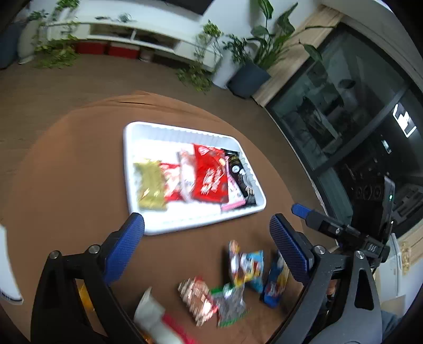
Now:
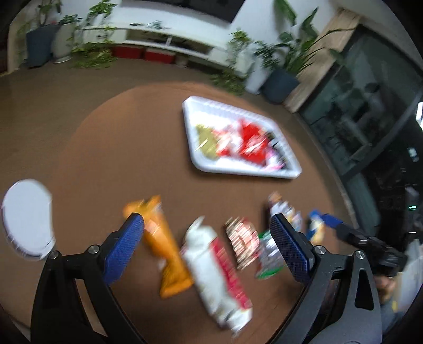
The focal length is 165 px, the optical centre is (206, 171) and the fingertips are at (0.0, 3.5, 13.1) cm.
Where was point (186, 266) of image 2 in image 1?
[143, 332]
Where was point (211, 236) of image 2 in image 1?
[161, 311]
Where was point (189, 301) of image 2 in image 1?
out of view
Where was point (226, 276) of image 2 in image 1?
[183, 338]
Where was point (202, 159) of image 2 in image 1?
[145, 213]
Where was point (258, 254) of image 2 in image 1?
[217, 307]
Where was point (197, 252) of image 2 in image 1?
[149, 324]
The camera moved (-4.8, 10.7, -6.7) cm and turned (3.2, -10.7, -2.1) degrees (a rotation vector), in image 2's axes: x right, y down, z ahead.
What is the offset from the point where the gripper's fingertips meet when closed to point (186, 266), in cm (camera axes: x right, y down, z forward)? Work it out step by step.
Same point in image 1: (143, 332)
Lens distortion: too large to triangulate
Depth by eye: about 21.3 cm
Right of the camera: about -3.0 cm
Down from the camera: about 14.0 cm
From the fingertips = (right, down, depth) - fingertips = (-3.0, 14.0, 21.3) - (0.0, 3.5, 13.1) = (-3.0, 10.5, 8.2) cm
Between the fingers? no
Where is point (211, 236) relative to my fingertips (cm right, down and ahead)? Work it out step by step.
Same point in image 1: (161, 311)
Lens distortion: too large to triangulate
Depth by eye: about 23.2 cm
Right of the camera: about 0.7 cm
Down from the camera: about 9.8 cm
From the fingertips = (right, down, depth) - fingertips = (0.7, 9.8, 23.2) - (0.0, 3.5, 13.1) = (0.7, 6.3, 10.1) cm
Between the fingers? no
